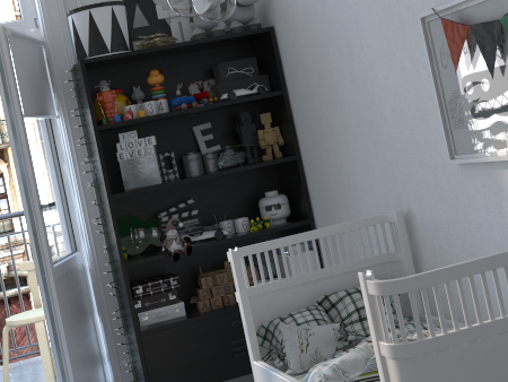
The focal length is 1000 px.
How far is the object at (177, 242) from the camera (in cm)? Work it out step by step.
Edges: (175, 218), (175, 261)
Actual size ≈ 18.9 cm
Size in pixels = 261 - 218 = 43 px
Distance = focal length · actual size / size in pixels = 1000 · 18.9 / 43 = 439.5 cm
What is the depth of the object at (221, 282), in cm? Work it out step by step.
Edges: (196, 290), (251, 271)
Actual size ≈ 27.5 cm
Size in pixels = √((251 - 196)² + (290 - 271)²) = 58 px
Distance = focal length · actual size / size in pixels = 1000 · 27.5 / 58 = 474.1 cm
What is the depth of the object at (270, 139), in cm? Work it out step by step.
Edges: (264, 113), (275, 158)
Actual size ≈ 22.3 cm
Size in pixels = √((275 - 264)² + (158 - 113)²) = 46 px
Distance = focal length · actual size / size in pixels = 1000 · 22.3 / 46 = 484.8 cm
